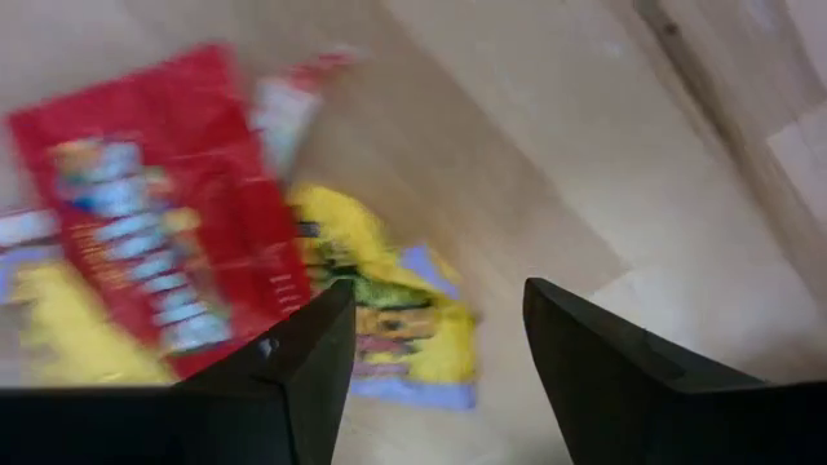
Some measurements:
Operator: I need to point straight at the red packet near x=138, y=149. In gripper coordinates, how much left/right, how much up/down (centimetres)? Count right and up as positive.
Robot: (-7.7, 3.9)
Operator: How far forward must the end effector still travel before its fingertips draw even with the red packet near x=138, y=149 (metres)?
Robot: 0.006
